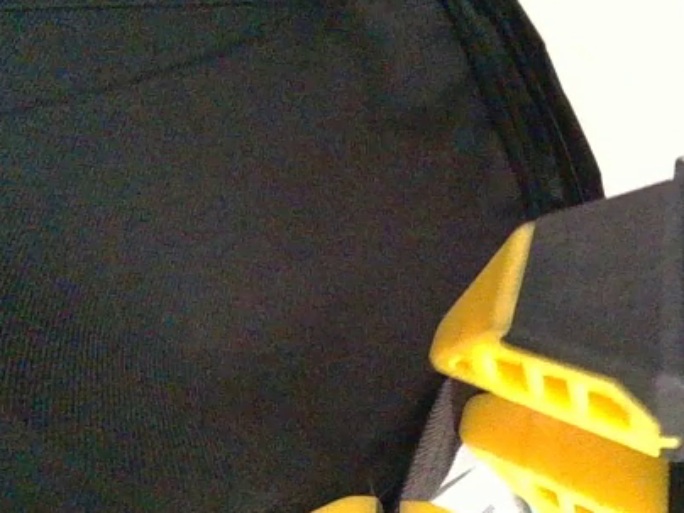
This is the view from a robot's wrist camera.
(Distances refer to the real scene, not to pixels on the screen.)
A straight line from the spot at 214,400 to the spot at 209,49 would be 6 in long.
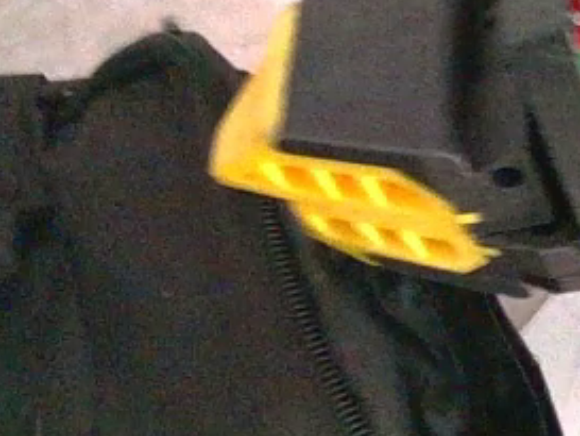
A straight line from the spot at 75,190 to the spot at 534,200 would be 9 in long.
